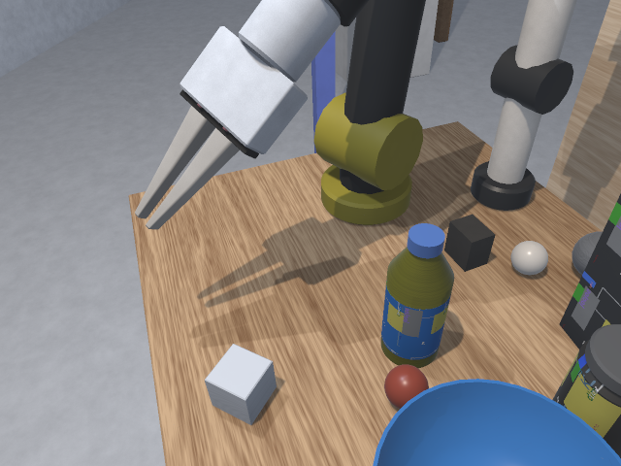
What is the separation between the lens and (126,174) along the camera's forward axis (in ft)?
6.537

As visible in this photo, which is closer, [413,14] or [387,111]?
[413,14]

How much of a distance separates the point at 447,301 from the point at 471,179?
34.6 cm

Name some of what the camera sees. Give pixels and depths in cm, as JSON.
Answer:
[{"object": "block", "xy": [469, 242], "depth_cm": 54.5}, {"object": "bottle", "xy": [416, 298], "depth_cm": 40.7}, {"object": "cube", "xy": [241, 383], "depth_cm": 41.7}, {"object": "ball", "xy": [404, 384], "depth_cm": 41.8}]

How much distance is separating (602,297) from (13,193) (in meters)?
2.078

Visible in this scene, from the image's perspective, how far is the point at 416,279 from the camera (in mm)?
404

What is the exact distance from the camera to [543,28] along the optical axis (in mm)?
516

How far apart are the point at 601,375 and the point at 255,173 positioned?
1.765 feet

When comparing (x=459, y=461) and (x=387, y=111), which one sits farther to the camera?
(x=387, y=111)

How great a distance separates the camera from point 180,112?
7.913ft

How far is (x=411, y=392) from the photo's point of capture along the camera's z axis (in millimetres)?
415

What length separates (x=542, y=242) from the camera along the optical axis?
60.5cm

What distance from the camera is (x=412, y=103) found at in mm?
2397

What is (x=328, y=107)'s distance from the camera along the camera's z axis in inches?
24.24

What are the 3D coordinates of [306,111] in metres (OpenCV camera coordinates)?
(-0.021, -0.603, 2.373)

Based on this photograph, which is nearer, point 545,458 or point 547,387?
point 545,458

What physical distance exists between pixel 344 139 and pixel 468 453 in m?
0.368

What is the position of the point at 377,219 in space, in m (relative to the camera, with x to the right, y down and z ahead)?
(0.089, -0.017, 0.634)
